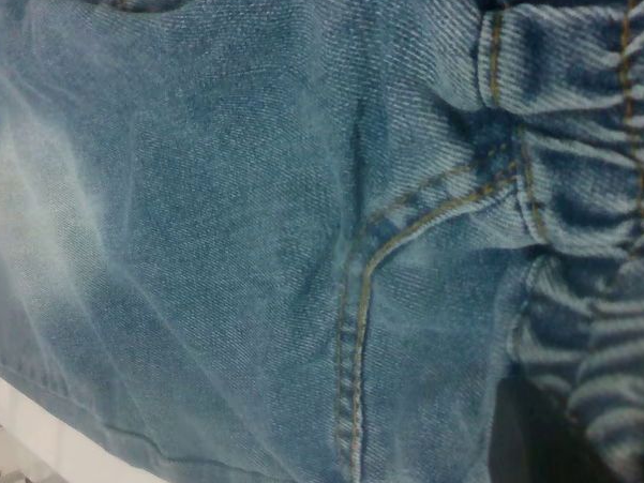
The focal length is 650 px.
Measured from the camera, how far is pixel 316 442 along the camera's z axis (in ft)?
0.623

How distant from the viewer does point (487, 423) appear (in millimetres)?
146

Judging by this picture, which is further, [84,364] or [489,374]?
[84,364]

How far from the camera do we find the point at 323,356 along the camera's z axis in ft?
0.593

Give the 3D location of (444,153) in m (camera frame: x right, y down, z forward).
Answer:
(0.026, -0.019, 0.139)

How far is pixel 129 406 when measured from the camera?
27.9cm

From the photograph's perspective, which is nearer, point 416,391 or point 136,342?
point 416,391

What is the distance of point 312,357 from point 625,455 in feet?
0.299

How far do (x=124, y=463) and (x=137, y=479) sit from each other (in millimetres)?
12

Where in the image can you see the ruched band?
(604, 200)

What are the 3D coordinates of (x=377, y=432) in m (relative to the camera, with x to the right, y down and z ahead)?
(0.015, 0.050, 0.173)

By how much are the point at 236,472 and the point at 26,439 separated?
230mm

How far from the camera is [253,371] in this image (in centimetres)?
20.1

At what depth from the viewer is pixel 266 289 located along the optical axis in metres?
0.191

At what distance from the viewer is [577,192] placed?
0.121 meters

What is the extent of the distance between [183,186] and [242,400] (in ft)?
0.236

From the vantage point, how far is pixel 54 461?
37.4 centimetres

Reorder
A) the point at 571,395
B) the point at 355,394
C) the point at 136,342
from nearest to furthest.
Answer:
the point at 571,395 < the point at 355,394 < the point at 136,342
